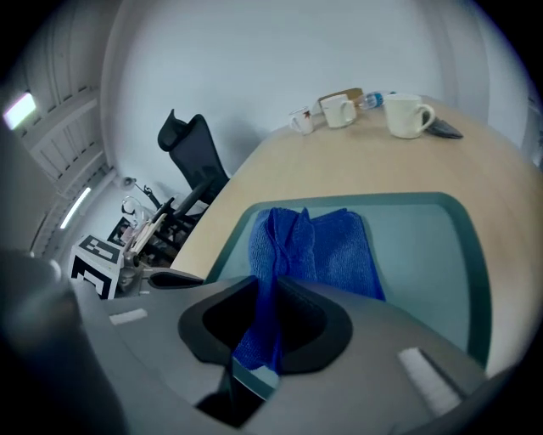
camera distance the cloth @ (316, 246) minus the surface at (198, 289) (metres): 0.066
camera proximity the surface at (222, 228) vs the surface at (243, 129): surface at (222, 228)
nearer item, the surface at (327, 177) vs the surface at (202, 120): surface at (327, 177)
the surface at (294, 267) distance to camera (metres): 0.114
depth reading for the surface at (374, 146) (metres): 0.212
